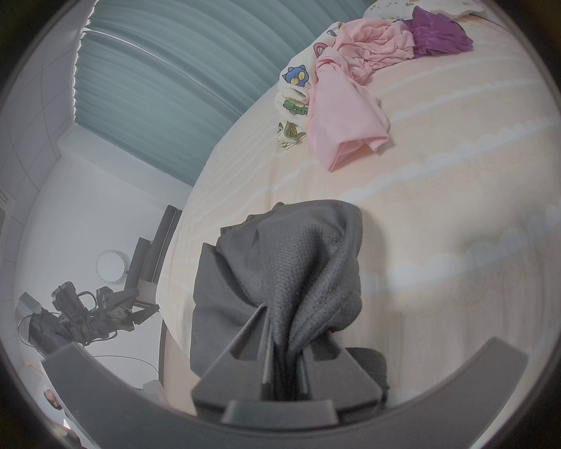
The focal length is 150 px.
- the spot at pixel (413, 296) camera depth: 7 cm
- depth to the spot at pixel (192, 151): 174 cm
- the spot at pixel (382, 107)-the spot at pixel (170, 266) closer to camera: the spot at pixel (382, 107)
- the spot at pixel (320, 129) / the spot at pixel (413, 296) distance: 17 cm
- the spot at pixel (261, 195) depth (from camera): 25 cm
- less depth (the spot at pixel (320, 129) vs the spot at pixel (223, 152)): the spot at pixel (320, 129)
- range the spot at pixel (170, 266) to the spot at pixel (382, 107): 87 cm
